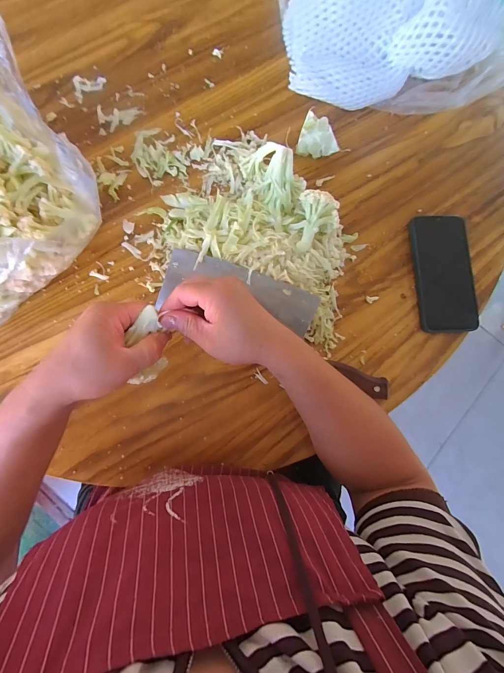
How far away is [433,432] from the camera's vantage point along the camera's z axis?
99.2cm

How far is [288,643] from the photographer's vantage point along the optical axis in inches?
6.60

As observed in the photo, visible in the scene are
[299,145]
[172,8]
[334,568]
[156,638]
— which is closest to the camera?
[156,638]

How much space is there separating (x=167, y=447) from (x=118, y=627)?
199mm

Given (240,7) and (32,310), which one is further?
(240,7)

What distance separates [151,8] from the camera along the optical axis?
449 millimetres

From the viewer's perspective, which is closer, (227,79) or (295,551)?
(295,551)

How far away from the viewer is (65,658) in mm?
155

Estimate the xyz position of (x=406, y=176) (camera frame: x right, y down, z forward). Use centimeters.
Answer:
(22.0, -22.7, 42.3)

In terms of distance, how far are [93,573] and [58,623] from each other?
28 mm

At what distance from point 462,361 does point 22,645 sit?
45.90 inches

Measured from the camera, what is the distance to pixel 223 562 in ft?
0.699

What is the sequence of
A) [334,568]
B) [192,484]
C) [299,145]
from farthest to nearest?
[299,145] → [192,484] → [334,568]

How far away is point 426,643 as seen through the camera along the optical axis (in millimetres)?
167

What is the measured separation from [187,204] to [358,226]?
23.3 centimetres

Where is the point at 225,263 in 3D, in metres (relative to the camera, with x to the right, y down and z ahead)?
(-0.034, -0.091, 0.373)

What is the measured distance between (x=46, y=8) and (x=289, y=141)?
0.413 m

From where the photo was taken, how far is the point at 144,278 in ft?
1.288

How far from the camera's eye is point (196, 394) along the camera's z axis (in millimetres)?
372

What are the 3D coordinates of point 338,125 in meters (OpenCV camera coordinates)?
(0.125, -0.305, 0.432)

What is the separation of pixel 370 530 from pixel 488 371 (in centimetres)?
89.1

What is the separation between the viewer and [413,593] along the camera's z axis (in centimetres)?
20.7

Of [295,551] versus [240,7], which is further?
[240,7]
